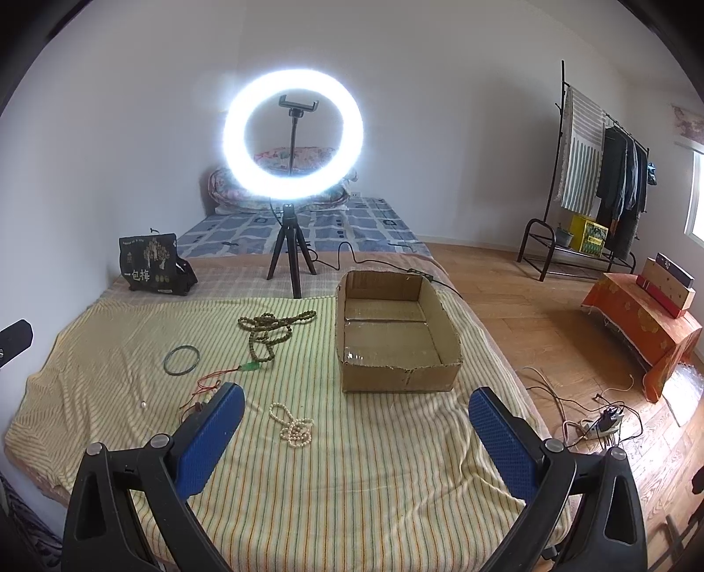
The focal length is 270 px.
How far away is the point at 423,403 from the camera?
35.2 cm

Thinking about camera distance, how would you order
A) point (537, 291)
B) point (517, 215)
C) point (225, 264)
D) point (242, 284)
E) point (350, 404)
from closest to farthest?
point (350, 404) → point (242, 284) → point (225, 264) → point (537, 291) → point (517, 215)

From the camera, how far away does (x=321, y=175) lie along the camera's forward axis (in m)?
0.48

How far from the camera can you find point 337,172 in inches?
19.02

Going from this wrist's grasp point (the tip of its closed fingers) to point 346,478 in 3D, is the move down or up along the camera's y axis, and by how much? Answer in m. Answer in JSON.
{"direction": "down", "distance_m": 0.155}

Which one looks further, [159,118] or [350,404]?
[159,118]

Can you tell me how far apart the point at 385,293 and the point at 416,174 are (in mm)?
1471

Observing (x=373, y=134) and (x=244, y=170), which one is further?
(x=373, y=134)

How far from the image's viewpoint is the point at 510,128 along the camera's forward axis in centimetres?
143.2

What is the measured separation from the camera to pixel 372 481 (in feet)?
0.84

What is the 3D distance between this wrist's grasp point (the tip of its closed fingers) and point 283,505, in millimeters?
212

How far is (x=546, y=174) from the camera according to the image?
1.60 meters

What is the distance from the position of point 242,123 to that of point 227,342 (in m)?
0.39

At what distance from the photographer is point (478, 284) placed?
1.42m

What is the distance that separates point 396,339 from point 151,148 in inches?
41.00

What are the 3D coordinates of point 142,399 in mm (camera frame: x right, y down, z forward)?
(-324, 143, 301)

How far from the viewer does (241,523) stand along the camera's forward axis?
7.66 inches

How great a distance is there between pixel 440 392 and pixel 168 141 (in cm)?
123.2

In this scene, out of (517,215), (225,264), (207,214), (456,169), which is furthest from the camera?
(517,215)

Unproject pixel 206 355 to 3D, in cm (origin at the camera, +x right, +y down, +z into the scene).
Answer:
(-24.7, 8.2, 39.9)

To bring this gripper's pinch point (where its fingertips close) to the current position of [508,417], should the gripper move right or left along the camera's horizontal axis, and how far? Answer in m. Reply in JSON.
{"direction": "right", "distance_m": 0.052}

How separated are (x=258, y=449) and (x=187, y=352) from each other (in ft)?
0.76

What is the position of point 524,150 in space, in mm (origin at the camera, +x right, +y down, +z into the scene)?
(1306, -1196, 1519)

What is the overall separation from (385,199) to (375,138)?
0.44 meters

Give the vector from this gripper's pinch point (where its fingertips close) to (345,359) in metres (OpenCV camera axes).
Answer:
(-0.014, 0.045, 0.282)

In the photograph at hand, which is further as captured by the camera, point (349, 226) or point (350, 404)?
point (349, 226)

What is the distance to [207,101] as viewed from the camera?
947mm
